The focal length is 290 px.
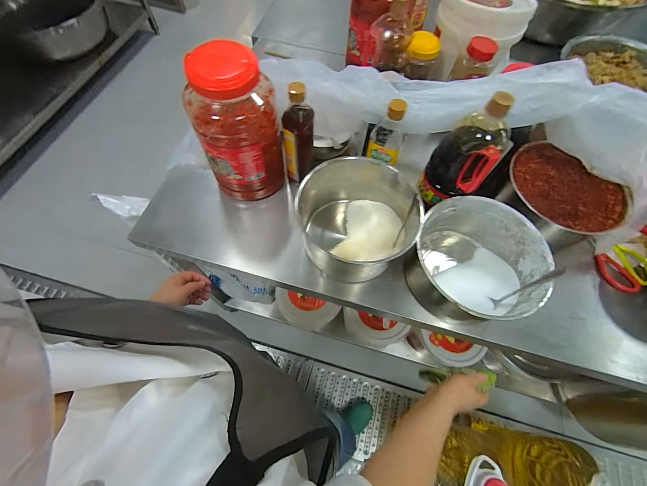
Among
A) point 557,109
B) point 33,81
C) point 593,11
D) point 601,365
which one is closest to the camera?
point 557,109

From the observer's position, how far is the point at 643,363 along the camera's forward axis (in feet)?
1.833

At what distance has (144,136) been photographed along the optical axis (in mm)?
2331

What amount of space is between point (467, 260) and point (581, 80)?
1.230 ft

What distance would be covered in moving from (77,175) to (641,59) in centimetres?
291.4

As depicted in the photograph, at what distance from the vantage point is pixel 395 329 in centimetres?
95.3

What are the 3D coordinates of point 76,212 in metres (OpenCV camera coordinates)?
(-1.601, -0.196, 1.875)

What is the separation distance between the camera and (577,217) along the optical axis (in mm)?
619

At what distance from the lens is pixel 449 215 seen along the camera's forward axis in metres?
0.611

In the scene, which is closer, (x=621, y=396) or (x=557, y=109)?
(x=557, y=109)

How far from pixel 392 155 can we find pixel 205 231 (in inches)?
17.47

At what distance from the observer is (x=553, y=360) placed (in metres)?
0.565

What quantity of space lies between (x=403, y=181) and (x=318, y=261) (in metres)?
0.239

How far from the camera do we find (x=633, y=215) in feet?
1.840

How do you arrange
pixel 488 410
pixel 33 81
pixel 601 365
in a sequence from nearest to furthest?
pixel 601 365 < pixel 488 410 < pixel 33 81

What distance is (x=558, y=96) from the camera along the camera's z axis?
0.504 m

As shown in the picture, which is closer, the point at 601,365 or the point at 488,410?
the point at 601,365

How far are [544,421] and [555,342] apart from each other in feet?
2.891

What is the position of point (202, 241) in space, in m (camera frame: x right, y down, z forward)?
(-0.272, -0.002, 0.650)

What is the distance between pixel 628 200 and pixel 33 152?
2.868 meters

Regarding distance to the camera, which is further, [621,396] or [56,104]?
[56,104]

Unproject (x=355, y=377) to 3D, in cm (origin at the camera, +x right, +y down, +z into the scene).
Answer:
(14.0, 58.2, 125.3)

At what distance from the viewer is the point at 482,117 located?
479 mm
